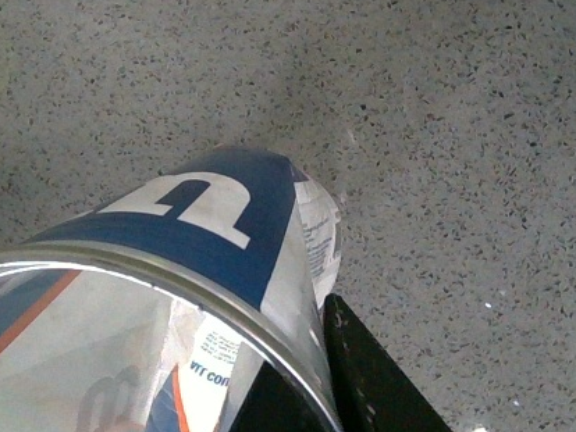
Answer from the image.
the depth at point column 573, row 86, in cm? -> 24.8 cm.
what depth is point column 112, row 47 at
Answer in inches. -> 10.9 in.
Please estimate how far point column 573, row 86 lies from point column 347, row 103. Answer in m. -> 0.099 m.
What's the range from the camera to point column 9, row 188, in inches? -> 11.9 in.
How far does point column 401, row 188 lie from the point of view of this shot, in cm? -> 26.8 cm.
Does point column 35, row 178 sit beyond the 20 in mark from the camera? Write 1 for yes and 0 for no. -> 0
